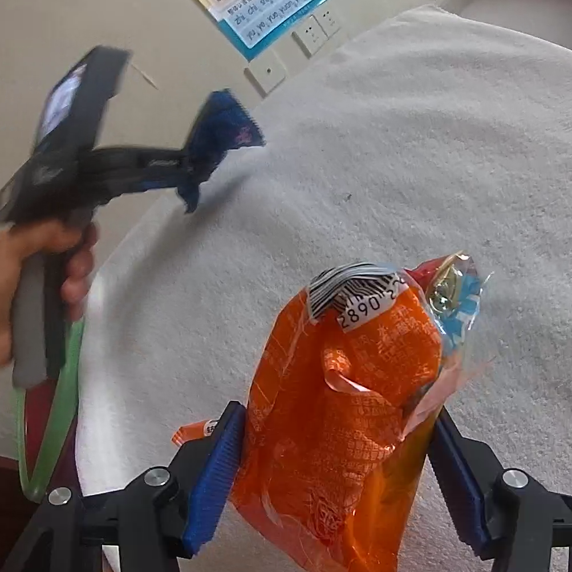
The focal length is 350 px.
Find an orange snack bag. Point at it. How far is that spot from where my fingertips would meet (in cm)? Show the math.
Where the fingertips would meet: pixel (337, 420), depth: about 12.9 cm
Orange snack bag: pixel (345, 412), depth: about 8.5 cm
Ahead = object depth - fingertip depth = 8.5 - 12.9 = -4.4 cm
Right of the fingertips: about 0.2 cm
Down from the fingertips: about -1.4 cm
Total distance = sqrt(ahead^2 + right^2 + down^2) = sqrt((-4.4)^2 + 0.2^2 + (-1.4)^2) = 4.6 cm
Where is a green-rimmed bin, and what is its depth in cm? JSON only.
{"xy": [53, 394], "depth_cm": 25.2}
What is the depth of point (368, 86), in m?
0.262
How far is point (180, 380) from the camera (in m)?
0.228
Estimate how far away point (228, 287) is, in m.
0.239
